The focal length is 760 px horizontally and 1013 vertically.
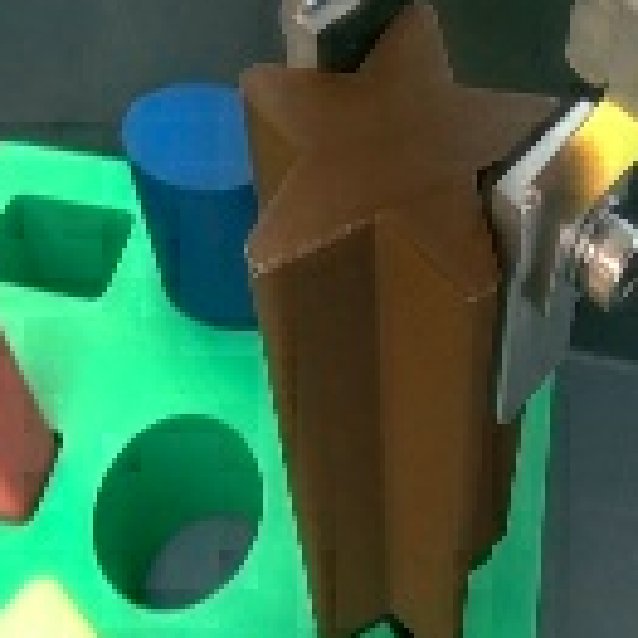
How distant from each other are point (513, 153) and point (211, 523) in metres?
0.200

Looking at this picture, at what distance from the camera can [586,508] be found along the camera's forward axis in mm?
281

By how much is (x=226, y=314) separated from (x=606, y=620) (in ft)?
0.519

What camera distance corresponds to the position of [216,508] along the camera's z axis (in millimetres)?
287

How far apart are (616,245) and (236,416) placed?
169mm

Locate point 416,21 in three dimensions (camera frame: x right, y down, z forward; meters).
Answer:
(0.020, -0.044, 0.155)

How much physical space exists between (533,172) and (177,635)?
15.5 cm

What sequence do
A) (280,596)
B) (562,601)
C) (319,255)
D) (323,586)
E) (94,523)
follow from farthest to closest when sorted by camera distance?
(562,601) > (94,523) > (280,596) > (323,586) > (319,255)

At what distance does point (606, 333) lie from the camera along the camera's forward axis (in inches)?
12.24

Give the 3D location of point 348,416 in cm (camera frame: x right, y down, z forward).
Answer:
(0.5, 1.3, 13.5)

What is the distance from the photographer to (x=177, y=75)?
32.9cm

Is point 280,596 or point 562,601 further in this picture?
point 562,601

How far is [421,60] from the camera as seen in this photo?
0.146 m

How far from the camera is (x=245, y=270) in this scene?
255 millimetres

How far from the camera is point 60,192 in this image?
1.040 feet

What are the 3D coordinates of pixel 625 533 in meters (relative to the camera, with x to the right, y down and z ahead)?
(0.117, 0.061, 0.275)

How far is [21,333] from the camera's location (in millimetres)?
280

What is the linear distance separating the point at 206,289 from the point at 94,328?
0.045 metres

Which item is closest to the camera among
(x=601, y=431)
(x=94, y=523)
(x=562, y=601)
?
(x=94, y=523)

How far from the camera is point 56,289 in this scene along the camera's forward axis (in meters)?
0.350

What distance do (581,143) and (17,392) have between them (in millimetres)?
181

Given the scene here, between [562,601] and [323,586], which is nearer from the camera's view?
[323,586]

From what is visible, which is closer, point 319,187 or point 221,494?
point 319,187
